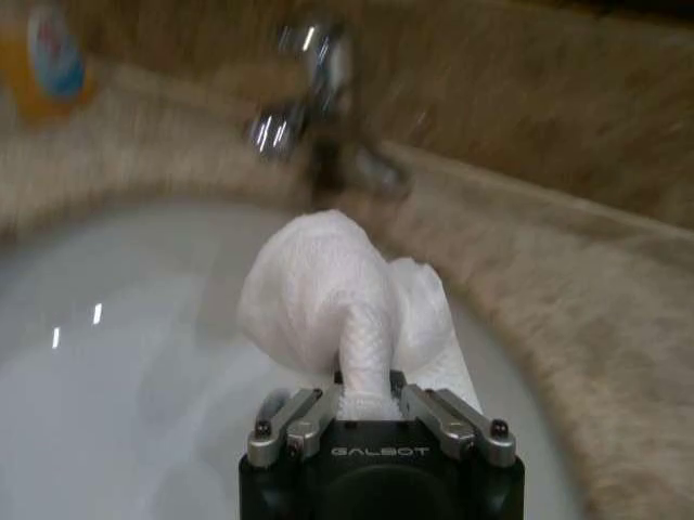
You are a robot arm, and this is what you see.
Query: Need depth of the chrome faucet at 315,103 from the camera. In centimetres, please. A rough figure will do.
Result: 27 cm
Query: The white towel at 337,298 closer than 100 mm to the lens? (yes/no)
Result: No
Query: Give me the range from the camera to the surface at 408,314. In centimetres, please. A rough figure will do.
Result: 21 cm
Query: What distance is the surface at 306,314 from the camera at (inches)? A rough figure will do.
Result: 8 in
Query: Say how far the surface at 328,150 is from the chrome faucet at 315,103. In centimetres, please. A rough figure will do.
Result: 4 cm
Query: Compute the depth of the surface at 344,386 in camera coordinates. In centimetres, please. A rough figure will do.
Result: 17 cm
